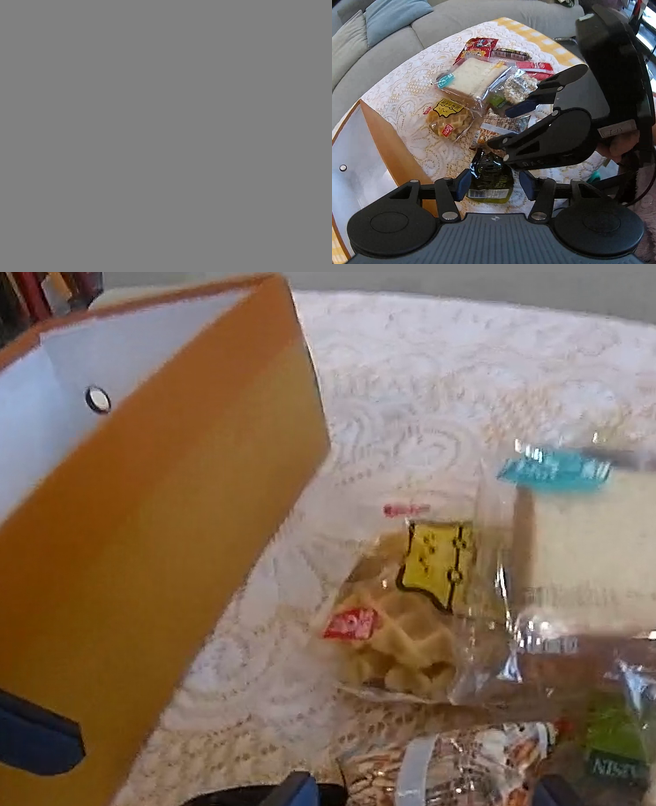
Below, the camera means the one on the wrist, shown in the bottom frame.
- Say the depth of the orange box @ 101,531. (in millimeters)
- Roughly 231 millimeters
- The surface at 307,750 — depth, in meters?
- Roughly 0.234 meters
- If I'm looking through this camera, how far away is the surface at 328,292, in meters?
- Roughly 0.642 meters
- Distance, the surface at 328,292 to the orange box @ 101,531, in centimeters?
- Roughly 48.4 centimeters
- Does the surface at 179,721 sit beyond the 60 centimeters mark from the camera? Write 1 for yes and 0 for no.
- 0
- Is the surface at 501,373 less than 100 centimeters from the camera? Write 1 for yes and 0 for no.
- 1
